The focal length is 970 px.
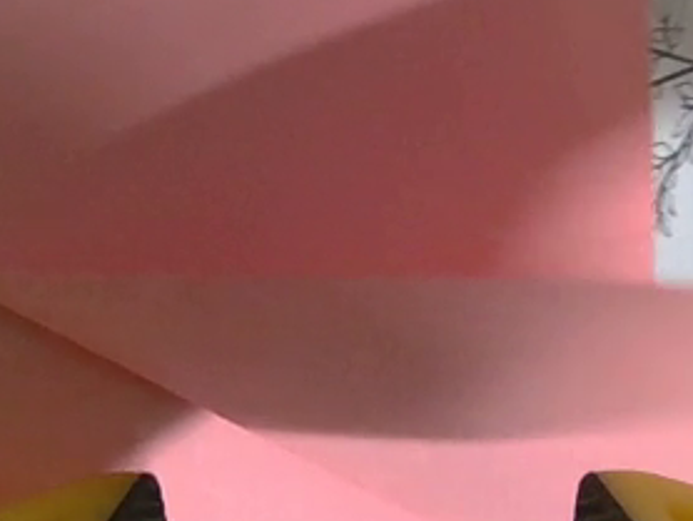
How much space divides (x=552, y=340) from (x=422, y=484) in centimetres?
2.8

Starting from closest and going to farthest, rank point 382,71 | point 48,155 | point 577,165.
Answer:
point 48,155
point 382,71
point 577,165

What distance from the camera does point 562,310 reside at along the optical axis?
0.459 ft

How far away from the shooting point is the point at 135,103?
0.094m

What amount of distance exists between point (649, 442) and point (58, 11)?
0.378 ft

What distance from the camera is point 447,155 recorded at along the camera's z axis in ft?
0.394

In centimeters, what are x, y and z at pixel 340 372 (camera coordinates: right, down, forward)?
(-0.1, 1.3, 11.8)

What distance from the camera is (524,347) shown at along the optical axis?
137 millimetres

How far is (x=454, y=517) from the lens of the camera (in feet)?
0.449

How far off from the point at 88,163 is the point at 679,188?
0.097 meters

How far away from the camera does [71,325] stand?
0.095m

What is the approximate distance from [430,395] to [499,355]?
0.041ft

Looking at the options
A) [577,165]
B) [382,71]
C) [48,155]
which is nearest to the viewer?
[48,155]

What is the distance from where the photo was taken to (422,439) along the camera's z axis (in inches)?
5.08

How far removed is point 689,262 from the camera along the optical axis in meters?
0.157

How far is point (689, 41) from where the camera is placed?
14.4 cm

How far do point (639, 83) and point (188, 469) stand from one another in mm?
83

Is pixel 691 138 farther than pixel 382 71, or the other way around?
pixel 691 138

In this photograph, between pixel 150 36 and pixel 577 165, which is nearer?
pixel 150 36

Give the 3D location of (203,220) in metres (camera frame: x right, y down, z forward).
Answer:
(-0.015, -0.004, 0.101)

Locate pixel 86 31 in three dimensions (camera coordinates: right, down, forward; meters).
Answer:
(-0.024, -0.021, 0.089)
